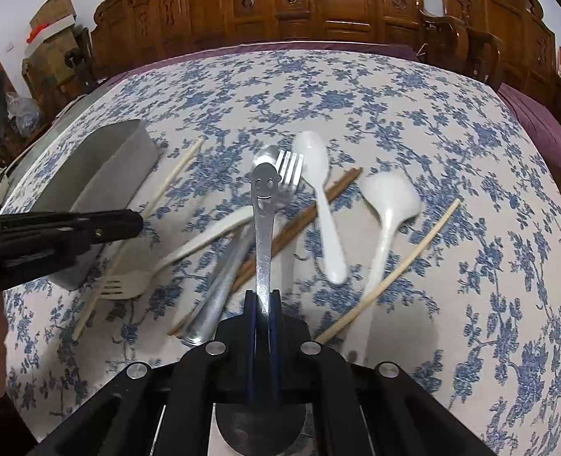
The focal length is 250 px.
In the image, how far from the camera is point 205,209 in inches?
8.65

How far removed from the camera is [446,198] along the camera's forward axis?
197 millimetres

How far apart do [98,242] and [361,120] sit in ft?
0.96

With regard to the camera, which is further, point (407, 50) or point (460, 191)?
point (407, 50)

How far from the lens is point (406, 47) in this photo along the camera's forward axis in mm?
769

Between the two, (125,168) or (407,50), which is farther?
(407,50)

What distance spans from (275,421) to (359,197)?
17.8 centimetres

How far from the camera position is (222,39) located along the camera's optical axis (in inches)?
39.62

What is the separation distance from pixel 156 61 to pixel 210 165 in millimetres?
1484

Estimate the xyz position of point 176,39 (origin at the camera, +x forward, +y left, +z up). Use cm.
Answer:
(104.7, 55.9, 108.1)

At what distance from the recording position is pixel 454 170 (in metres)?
0.21

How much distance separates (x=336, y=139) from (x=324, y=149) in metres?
0.04

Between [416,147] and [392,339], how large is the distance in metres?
0.20

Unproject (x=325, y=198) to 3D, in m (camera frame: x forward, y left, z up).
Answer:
(0.202, -0.037, 0.024)

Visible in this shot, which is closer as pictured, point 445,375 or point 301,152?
point 445,375

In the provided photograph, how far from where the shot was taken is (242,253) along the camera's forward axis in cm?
18.9

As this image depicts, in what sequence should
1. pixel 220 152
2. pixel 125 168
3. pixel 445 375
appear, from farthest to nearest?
pixel 220 152 → pixel 125 168 → pixel 445 375

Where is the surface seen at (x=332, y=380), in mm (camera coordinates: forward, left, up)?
(62, -16, -44)

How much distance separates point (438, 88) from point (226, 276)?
1.519ft

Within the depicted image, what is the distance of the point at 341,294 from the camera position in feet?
0.53

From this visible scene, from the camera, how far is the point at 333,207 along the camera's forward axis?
204mm

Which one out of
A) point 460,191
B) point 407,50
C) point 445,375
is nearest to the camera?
point 445,375

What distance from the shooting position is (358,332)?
5.72 inches
